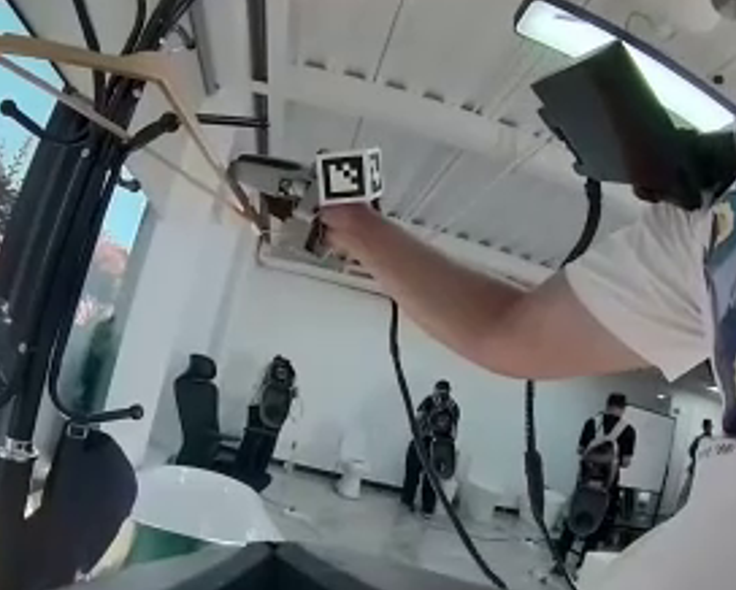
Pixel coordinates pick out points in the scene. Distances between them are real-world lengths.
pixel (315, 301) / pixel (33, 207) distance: 11.8 ft
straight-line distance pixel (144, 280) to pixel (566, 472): 16.1 ft
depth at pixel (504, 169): 8.8 ft
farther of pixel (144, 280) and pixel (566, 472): pixel (566, 472)
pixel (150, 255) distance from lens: 6.0 ft
